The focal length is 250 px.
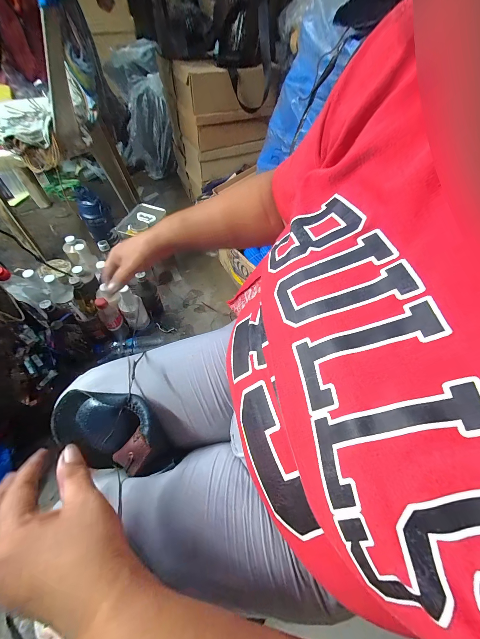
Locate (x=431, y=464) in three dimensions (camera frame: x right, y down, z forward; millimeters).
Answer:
(84, 64, 110)

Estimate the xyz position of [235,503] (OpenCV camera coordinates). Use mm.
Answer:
(-4, 188, 257)

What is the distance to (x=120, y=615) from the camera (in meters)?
0.151

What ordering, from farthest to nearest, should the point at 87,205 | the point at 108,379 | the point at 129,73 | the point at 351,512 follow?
the point at 129,73 > the point at 87,205 > the point at 108,379 > the point at 351,512

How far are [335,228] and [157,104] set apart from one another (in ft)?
4.651

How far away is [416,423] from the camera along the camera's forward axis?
0.388ft

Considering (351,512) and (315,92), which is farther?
(315,92)

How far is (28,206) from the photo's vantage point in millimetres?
1137

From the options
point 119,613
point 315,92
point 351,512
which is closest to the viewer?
point 351,512

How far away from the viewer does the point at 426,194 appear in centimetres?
14.2

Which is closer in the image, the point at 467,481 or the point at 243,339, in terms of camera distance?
the point at 467,481

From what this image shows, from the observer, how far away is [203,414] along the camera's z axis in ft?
1.055

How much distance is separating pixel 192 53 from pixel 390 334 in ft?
3.737

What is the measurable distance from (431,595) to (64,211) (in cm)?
146.4

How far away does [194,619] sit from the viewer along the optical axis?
0.519 feet

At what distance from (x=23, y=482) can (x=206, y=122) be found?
102.6cm

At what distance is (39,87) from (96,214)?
0.991m

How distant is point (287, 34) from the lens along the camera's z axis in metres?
0.784

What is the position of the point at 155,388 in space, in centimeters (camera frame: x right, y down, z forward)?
(-10.5, 8.5, 31.2)

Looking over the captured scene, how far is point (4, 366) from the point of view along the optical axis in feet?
1.651

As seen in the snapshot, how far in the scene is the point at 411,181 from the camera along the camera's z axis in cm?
14.7

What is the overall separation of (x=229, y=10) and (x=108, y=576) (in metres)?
1.263

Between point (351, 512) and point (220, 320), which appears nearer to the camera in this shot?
point (351, 512)
